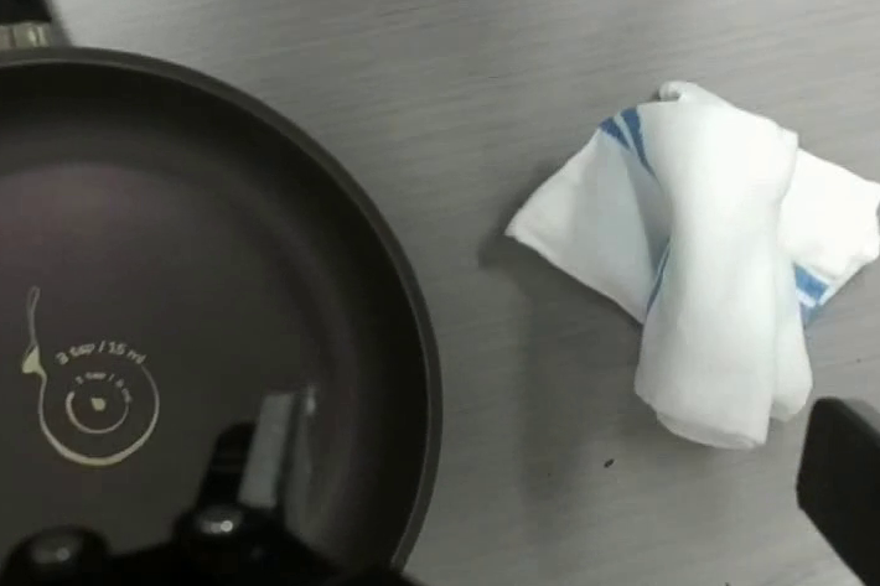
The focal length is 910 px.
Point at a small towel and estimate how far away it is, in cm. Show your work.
Pixel: (720, 269)
Endpoints: (554, 172), (804, 326)
Size in the image = √((804 − 554)² + (326 − 172)²) = 294 px
True size ≈ 13.8 cm
Distance from the camera = focal length × true size ÷ size in the image = 910 × 13.8 ÷ 294 = 42.7 cm
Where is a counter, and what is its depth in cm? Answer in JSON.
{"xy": [454, 65], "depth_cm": 44.8}
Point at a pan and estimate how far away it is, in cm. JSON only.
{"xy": [70, 275], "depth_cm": 43.5}
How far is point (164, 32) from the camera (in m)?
0.434
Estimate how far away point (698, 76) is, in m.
0.461
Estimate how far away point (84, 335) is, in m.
0.440
